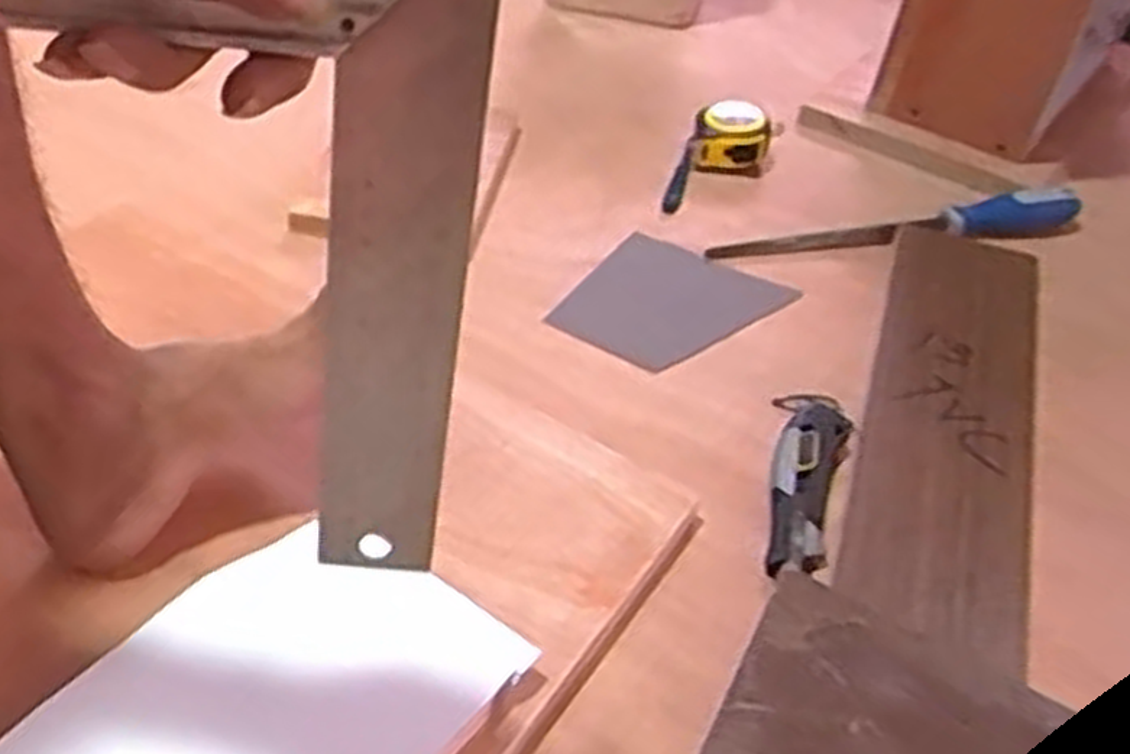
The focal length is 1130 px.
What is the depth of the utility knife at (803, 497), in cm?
69.3
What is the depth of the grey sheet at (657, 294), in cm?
82.7
